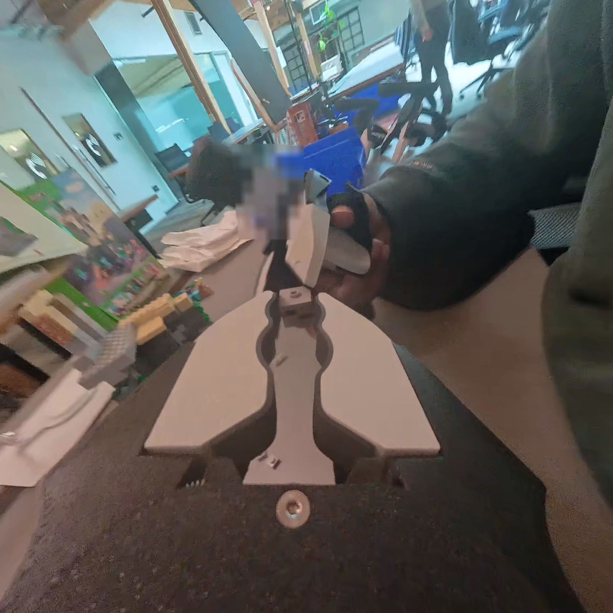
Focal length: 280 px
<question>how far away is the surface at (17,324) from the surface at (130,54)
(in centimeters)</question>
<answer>561 centimeters</answer>
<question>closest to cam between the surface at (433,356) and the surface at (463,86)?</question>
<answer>The surface at (433,356)</answer>
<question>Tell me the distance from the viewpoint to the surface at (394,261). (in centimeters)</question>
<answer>30 centimeters</answer>
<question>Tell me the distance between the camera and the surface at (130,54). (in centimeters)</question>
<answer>480 centimeters</answer>
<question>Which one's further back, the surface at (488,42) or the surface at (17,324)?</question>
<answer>The surface at (488,42)</answer>
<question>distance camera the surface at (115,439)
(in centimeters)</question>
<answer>6 centimeters</answer>
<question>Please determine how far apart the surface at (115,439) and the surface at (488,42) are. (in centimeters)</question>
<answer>464 centimeters</answer>
